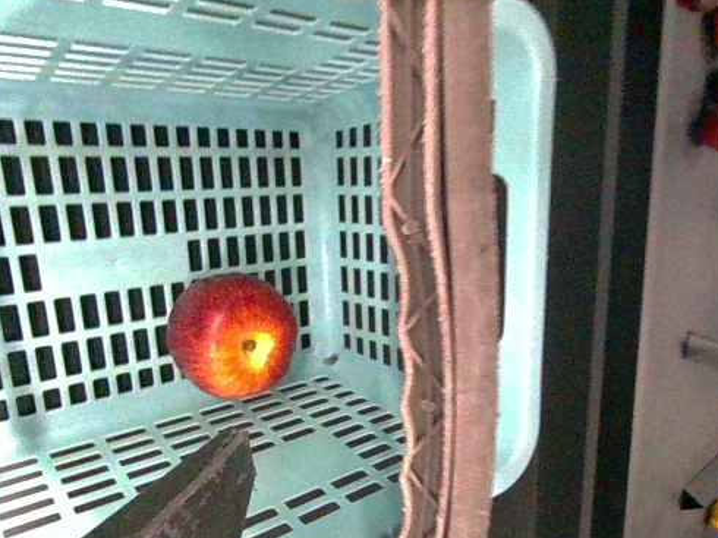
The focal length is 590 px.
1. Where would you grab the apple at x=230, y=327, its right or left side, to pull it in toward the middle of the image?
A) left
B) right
B)
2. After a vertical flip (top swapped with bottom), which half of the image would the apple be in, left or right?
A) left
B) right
A)
